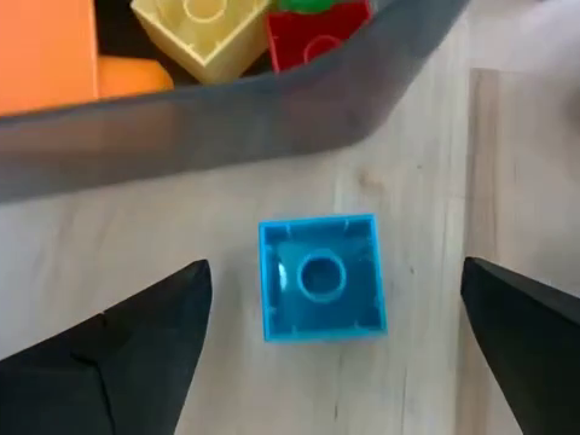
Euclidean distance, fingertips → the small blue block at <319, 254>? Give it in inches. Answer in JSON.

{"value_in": 0.5}

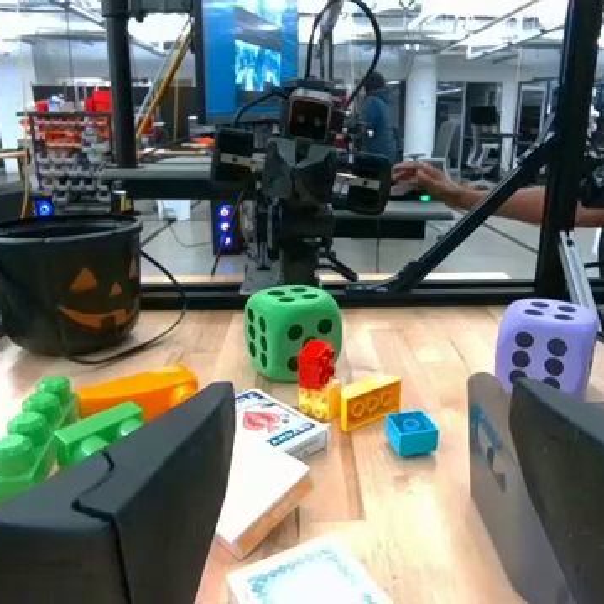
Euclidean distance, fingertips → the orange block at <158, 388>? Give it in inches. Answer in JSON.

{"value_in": 15.9}

